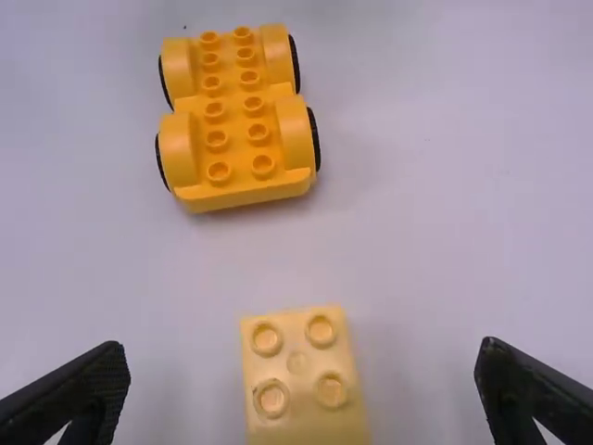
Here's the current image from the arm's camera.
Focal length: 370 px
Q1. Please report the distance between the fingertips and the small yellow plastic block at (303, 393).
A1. roughly 0.010 meters

